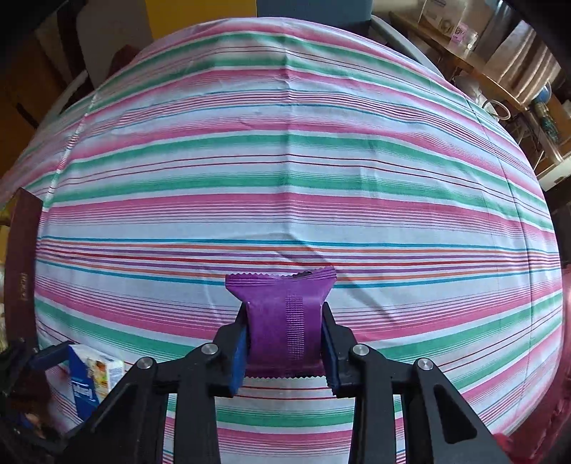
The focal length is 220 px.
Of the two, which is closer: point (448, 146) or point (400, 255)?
point (400, 255)

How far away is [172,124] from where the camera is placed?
0.19 m

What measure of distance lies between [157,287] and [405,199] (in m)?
0.21

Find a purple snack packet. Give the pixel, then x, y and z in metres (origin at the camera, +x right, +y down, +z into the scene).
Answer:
(281, 321), at (-0.001, 0.032, 0.096)

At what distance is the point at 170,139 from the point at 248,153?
9.1cm

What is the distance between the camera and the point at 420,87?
0.701 feet

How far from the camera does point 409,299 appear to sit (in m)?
0.14

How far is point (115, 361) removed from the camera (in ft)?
0.41

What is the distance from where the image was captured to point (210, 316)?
0.459ft

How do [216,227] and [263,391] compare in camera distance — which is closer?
[263,391]

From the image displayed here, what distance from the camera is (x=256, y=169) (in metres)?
0.17

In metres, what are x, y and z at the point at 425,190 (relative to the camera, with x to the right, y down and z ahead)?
(0.132, -0.055, 0.169)

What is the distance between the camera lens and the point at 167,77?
7.78 inches

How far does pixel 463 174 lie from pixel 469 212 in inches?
1.97

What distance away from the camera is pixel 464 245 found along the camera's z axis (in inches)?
6.11

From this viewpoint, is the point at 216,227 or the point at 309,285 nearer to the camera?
the point at 309,285

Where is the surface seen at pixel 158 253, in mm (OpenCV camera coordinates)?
(-98, 3, 151)

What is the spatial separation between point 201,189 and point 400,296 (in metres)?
0.18
